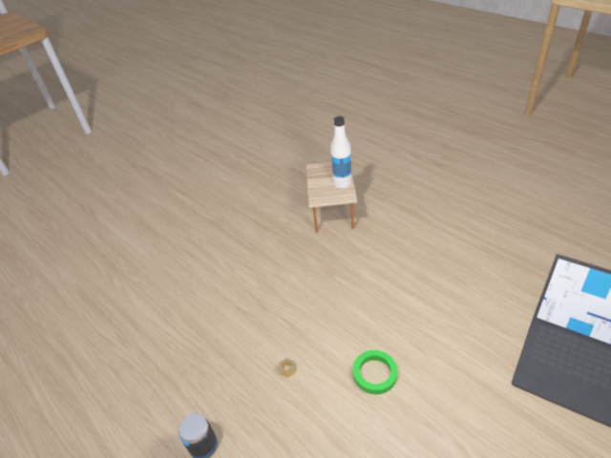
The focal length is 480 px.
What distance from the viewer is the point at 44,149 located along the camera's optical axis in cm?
211.7

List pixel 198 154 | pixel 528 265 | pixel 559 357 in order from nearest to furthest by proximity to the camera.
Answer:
pixel 559 357 < pixel 528 265 < pixel 198 154

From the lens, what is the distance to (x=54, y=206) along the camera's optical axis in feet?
5.95

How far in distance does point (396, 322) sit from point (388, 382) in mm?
194

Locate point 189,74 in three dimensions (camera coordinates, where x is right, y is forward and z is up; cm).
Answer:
(-60.5, 251.7, 80.5)

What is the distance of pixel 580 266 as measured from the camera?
1.16 m

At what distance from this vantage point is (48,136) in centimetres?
219.1

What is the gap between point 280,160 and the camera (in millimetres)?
1888

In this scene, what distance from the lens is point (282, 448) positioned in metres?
1.09

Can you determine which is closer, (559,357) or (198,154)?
(559,357)

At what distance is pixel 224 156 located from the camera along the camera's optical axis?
1.94m

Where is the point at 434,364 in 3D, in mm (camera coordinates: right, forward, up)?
(322, 1200, -338)

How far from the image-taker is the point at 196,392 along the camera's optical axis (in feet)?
3.96

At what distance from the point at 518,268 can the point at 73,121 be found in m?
2.02

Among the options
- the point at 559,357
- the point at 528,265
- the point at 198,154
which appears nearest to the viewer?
the point at 559,357

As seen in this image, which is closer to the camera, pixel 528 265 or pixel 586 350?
pixel 586 350

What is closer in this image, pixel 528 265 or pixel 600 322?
pixel 600 322

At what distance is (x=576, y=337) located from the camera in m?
1.21

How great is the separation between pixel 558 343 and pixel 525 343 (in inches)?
3.15

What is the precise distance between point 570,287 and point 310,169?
32.82 inches

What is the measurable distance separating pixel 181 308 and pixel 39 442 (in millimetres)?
465

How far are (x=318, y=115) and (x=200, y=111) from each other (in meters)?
0.56

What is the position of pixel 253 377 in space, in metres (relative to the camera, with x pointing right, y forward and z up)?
(-0.132, 1.222, -0.376)
